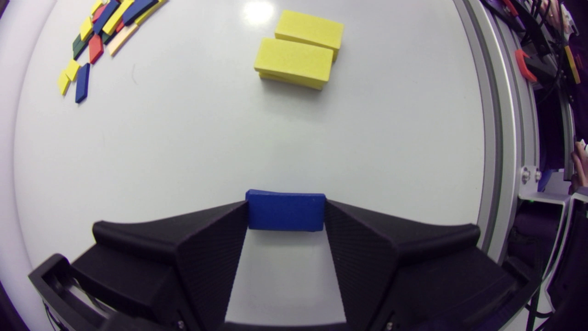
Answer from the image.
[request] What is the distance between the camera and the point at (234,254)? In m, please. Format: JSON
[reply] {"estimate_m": 0.103}
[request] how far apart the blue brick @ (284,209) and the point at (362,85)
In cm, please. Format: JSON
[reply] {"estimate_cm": 9.8}
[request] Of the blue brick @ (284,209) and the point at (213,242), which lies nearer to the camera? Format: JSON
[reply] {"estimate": "point at (213,242)"}
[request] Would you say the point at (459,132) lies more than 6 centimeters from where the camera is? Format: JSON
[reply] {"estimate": true}
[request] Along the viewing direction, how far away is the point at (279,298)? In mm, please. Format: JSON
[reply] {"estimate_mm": 125}
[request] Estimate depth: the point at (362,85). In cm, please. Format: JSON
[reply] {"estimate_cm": 13.0}
